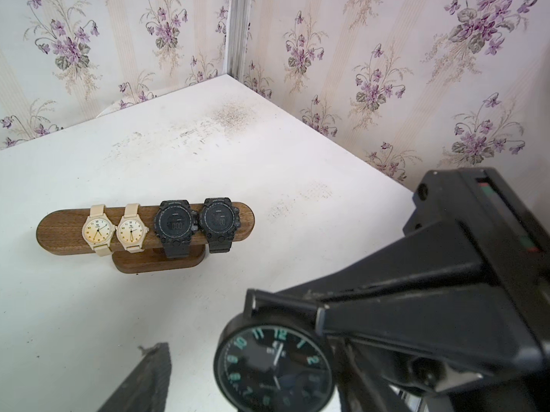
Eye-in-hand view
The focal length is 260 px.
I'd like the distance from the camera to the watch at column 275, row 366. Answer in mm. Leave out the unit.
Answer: 87
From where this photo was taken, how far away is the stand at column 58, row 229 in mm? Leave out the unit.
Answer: 276
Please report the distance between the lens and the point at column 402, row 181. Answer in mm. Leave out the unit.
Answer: 685
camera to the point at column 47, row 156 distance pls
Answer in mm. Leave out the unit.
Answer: 439
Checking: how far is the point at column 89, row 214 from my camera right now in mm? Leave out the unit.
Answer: 292
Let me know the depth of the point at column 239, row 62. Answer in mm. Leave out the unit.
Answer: 803
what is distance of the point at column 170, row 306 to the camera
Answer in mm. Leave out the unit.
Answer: 334
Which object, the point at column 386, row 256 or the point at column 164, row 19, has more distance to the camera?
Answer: point at column 164, row 19
